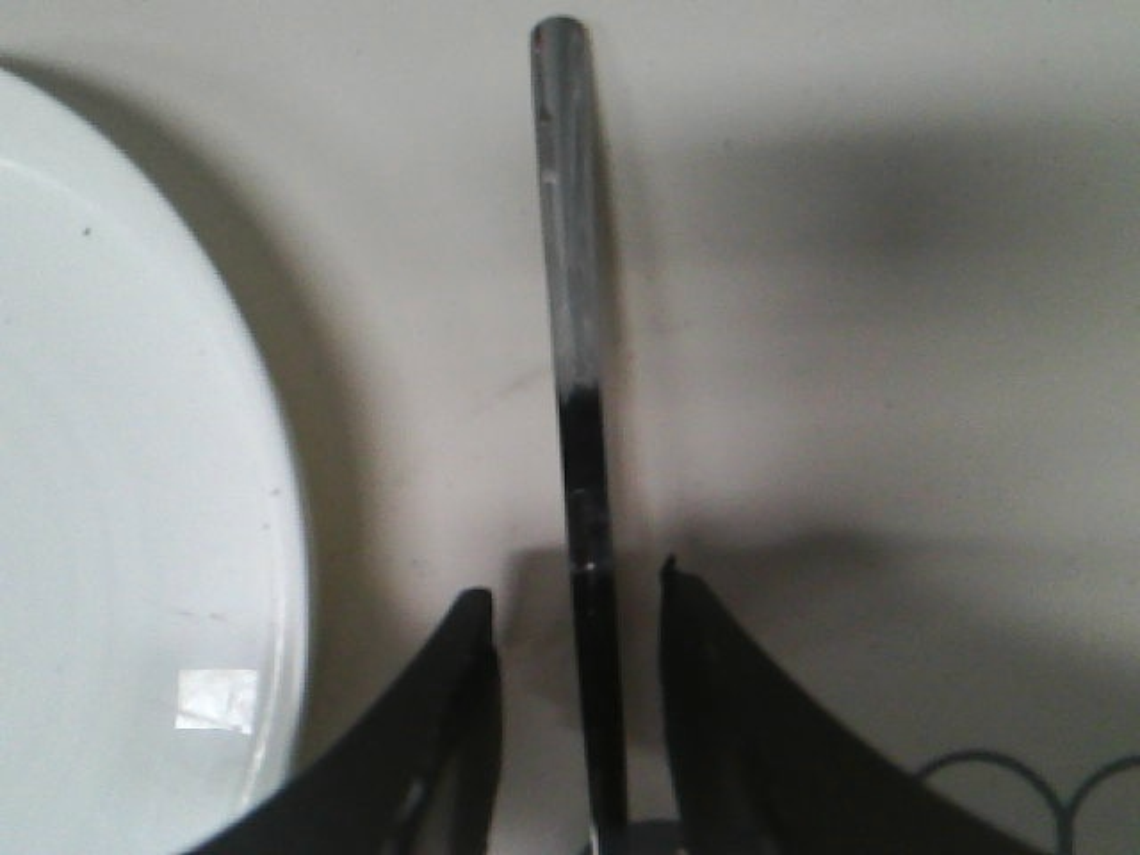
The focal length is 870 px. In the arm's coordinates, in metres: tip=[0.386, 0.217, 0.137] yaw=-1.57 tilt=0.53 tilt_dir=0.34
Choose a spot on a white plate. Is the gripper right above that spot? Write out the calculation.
White plate: at (152, 533)
Where the gripper would land: (603, 635)
Gap right in the picture ≈ -0.072 m
Gap up in the picture ≈ 0.016 m
Picture right, in the arm's axes = (cos(yaw), sin(yaw)) = (cos(-1.57), sin(-1.57)) = (0.001, -1.000)
Picture up, in the arm's axes = (-sin(yaw), cos(yaw)) = (1.000, 0.001)
Move = gap right × picture right + gap up × picture up = -0.072 × (0.001, -1.000) + 0.016 × (1.000, 0.001) = (0.016, 0.072) m
Goal = tip + move = (0.386, 0.217) + (0.016, 0.072) = (0.402, 0.289) m
Distance to move = √(0.016² + 0.072²) = 0.074 m
Lined up (within 0.02 m)? 0.074 ≥ 0.02, so no
